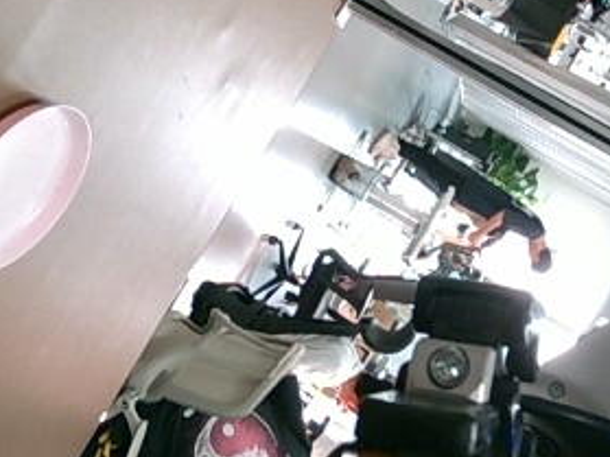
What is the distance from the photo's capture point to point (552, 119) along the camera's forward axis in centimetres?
155.8

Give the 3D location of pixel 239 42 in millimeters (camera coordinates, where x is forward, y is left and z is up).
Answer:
(1219, 91, 265)

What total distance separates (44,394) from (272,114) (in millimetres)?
609

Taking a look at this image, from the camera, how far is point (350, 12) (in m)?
1.629

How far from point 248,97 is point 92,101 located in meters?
0.466

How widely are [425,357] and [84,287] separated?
39.65 inches

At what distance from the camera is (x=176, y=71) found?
1.088 m

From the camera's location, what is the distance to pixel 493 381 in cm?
25.7

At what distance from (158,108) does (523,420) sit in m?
0.822

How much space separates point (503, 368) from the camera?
0.262 metres

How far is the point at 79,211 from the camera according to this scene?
1061 mm

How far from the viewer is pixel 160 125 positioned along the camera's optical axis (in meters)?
1.135

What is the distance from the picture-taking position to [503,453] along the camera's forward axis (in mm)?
251

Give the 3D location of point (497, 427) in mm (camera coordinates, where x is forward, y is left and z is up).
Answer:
(253, -59, -60)

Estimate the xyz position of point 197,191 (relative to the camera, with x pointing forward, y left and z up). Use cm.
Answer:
(140.9, 17.1, 6.1)

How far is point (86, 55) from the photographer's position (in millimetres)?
882
